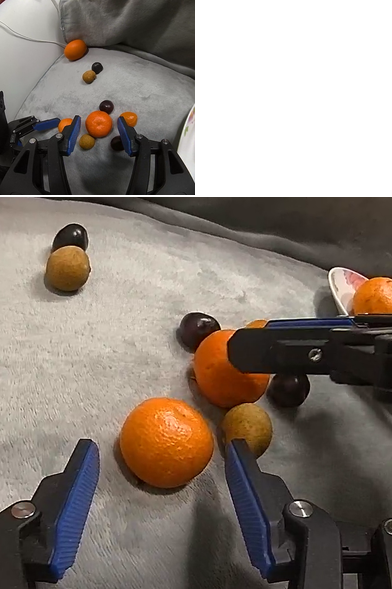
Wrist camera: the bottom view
Before the grasp: does the tangerine located at <168, 441> fit within a 0.015 metres grip aperture? -> no
